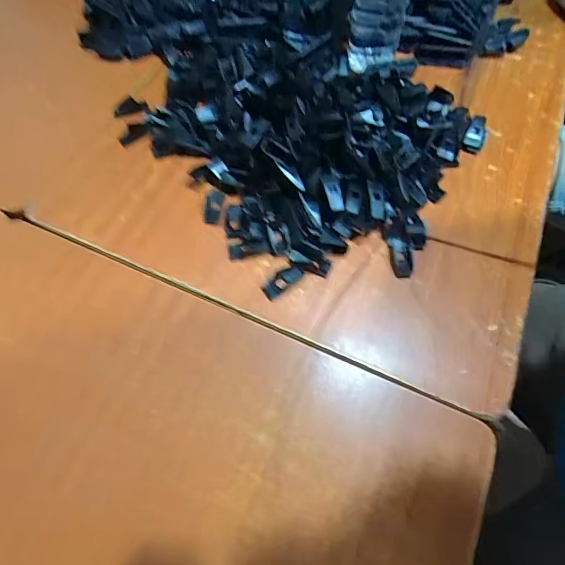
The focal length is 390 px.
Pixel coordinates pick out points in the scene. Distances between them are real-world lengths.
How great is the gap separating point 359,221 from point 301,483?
24.0 centimetres

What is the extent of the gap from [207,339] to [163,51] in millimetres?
412

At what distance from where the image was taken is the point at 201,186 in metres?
0.42

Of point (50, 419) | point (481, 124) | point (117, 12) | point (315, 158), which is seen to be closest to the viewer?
point (50, 419)

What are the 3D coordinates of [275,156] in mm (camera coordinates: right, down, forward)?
(-7, -126, 390)

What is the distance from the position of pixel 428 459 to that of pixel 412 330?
0.11 meters

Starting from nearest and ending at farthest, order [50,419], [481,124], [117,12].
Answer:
[50,419]
[481,124]
[117,12]

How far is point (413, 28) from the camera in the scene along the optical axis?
0.55 m

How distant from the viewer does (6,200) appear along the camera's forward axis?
1.388 feet

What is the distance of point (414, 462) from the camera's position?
30.2 centimetres

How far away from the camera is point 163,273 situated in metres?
0.38

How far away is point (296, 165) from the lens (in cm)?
39.8

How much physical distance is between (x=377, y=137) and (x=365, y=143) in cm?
2.0

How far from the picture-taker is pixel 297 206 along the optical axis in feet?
1.27

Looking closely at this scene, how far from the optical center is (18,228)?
1.318 feet

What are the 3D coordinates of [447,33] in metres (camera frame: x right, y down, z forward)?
(0.232, -0.350, 0.547)

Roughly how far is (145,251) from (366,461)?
278 mm

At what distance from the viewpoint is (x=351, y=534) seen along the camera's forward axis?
11.12 inches

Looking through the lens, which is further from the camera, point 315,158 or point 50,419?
point 315,158

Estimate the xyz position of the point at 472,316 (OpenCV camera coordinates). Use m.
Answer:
(0.175, 0.031, 0.358)

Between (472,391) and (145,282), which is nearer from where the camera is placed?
(472,391)

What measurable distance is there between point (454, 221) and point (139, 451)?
368 mm

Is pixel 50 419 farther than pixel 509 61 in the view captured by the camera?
No
